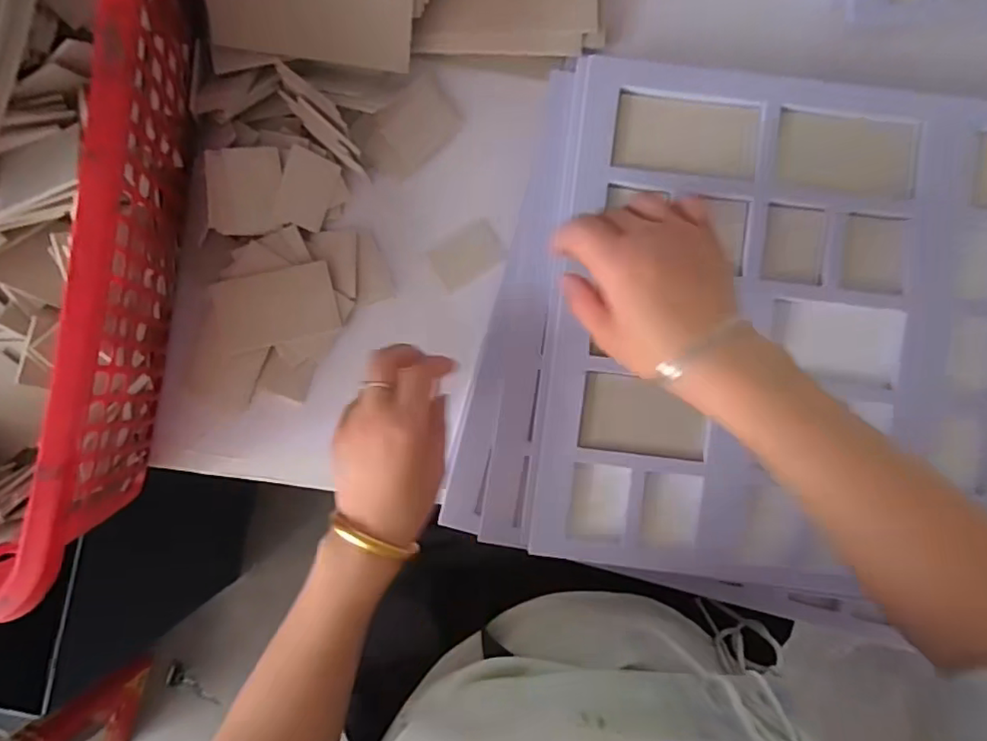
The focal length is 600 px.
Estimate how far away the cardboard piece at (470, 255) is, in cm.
47.1
